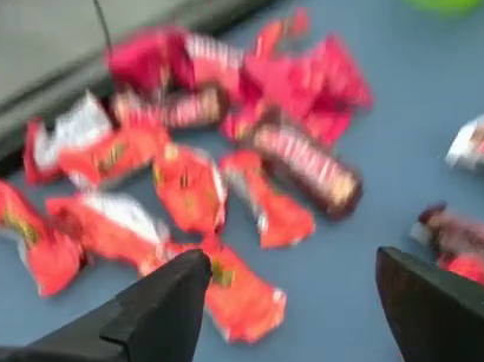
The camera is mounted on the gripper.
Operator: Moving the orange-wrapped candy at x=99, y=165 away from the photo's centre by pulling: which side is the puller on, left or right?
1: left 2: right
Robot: 1
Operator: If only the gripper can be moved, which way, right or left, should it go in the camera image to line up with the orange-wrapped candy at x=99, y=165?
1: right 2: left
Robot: 2
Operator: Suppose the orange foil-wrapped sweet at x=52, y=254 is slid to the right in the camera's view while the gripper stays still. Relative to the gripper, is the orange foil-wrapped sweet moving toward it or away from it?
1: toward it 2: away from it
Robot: 1
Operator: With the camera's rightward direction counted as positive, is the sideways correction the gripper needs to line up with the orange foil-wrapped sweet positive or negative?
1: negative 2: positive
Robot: 1
